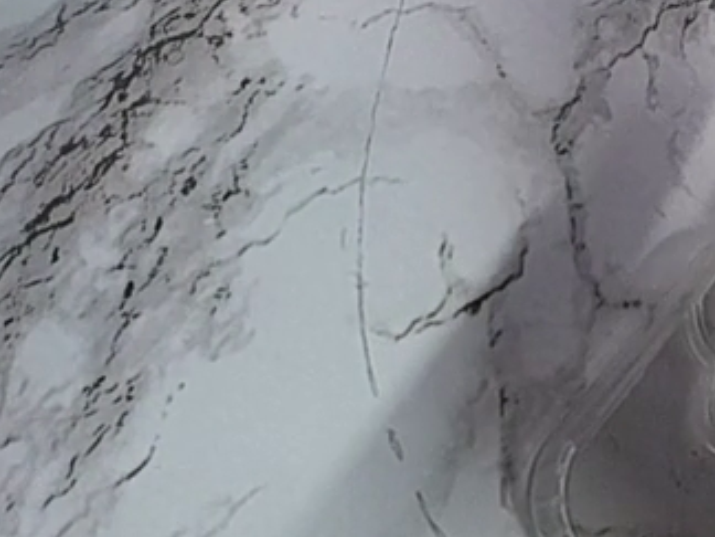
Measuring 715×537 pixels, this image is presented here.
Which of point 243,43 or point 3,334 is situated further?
point 243,43

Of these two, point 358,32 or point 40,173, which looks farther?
point 358,32

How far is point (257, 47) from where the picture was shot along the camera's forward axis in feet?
0.42

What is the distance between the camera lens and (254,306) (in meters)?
0.11

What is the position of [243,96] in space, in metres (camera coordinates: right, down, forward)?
(-0.020, -0.029, 0.126)

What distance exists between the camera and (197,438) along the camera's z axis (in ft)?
0.34

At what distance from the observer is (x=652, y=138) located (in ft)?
0.46

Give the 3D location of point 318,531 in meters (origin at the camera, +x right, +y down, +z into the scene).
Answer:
(-0.006, 0.037, 0.101)

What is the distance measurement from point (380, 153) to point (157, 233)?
39 mm

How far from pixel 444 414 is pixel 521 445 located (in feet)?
0.04

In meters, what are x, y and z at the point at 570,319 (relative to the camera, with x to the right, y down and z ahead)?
(0.036, 0.008, 0.121)

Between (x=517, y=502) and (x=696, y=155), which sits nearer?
(x=517, y=502)

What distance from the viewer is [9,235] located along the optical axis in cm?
10.9

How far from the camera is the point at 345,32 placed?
134 millimetres

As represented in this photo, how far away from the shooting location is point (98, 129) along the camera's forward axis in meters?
0.12

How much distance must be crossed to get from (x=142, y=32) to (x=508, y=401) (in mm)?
90

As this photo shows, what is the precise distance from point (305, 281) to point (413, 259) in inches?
0.71

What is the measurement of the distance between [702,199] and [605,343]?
0.04 m

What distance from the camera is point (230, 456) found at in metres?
0.10

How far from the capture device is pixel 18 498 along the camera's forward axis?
95mm

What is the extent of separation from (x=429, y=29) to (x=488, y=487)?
0.09 meters
